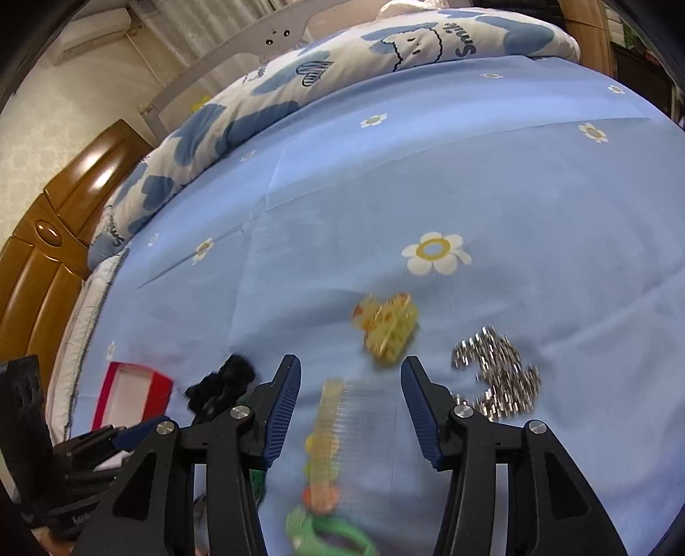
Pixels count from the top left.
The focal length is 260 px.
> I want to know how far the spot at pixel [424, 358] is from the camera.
Approximately 15.4 cm.
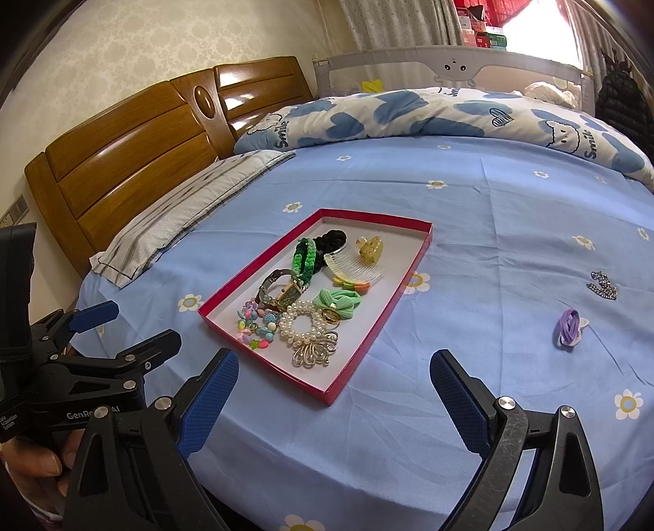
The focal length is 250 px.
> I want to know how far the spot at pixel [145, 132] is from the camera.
Approximately 68.4 cm.
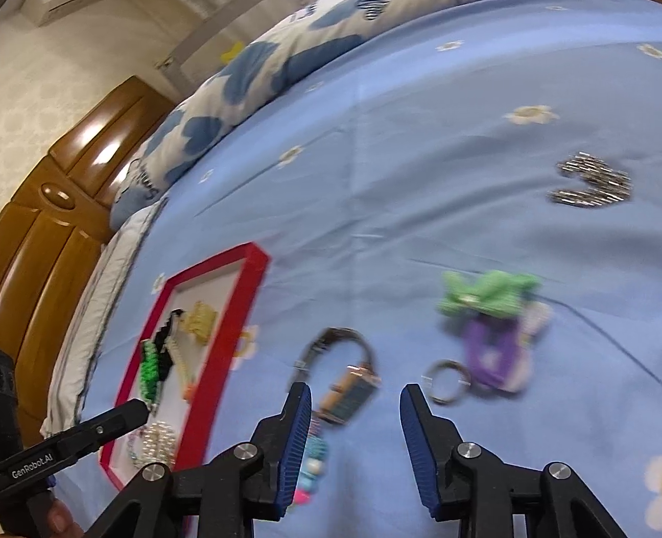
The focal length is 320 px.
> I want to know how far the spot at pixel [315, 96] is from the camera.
Approximately 58.5 cm.
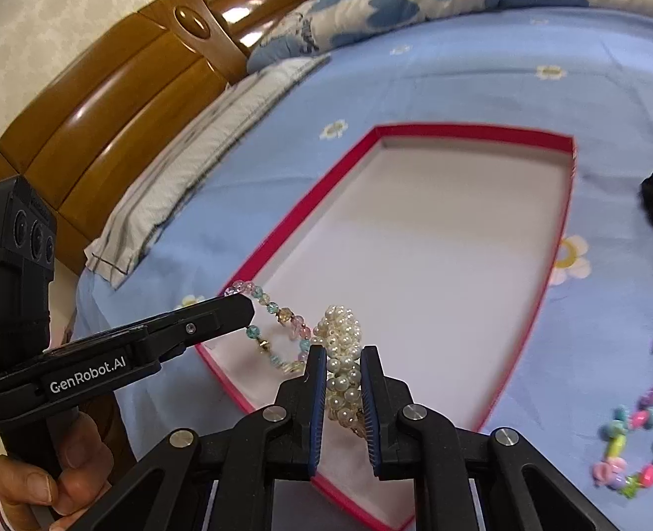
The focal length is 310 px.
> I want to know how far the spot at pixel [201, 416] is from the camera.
Approximately 20.3 cm.
